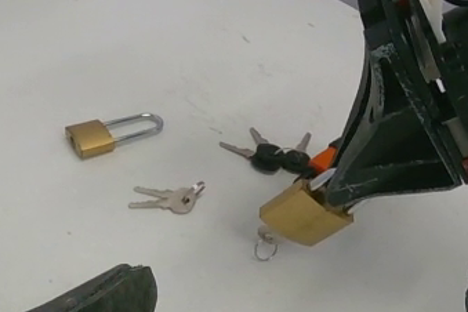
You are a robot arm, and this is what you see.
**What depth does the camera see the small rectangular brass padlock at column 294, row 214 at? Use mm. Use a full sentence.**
Relative to the camera, the small rectangular brass padlock at column 294, row 214 sits at a depth of 341 millimetres.

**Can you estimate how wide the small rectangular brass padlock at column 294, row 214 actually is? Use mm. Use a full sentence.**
Width-wise, the small rectangular brass padlock at column 294, row 214 comes in at 45 millimetres.

